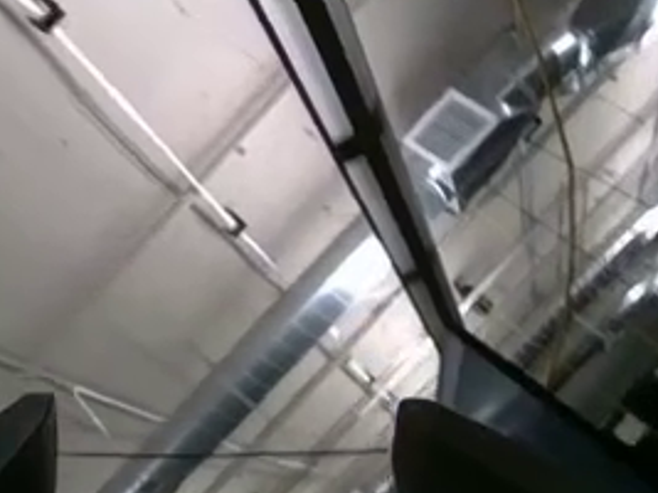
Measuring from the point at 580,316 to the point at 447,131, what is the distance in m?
3.514

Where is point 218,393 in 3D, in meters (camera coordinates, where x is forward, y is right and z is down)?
(4.073, -0.571, 0.751)

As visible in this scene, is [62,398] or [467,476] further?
[62,398]

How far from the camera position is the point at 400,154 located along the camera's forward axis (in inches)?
106.71

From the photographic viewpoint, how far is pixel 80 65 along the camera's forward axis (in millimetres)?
2553

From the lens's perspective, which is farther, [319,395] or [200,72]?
[319,395]

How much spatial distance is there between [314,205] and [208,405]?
1144 millimetres

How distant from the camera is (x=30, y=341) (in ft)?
10.409

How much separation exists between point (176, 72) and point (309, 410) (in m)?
2.945

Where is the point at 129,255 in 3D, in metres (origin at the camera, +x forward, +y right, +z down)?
(3.308, -0.840, 0.034)

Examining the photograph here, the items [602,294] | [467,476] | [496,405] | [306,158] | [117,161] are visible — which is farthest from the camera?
[602,294]

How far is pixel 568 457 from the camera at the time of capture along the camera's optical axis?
1.152 meters

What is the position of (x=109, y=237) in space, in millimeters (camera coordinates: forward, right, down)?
(3157, -884, -38)

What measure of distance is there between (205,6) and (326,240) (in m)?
1.774

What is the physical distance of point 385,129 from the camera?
2.492 m

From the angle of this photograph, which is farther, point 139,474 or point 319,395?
point 319,395

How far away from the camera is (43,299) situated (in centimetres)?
307.7

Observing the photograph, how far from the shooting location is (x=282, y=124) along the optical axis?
11.504 feet

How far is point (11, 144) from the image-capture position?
2.543 meters

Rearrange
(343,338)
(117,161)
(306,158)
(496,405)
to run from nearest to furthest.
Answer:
(496,405)
(117,161)
(306,158)
(343,338)

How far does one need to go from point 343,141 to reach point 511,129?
184.2 centimetres

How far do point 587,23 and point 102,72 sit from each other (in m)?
2.918

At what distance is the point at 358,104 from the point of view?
7.527 feet
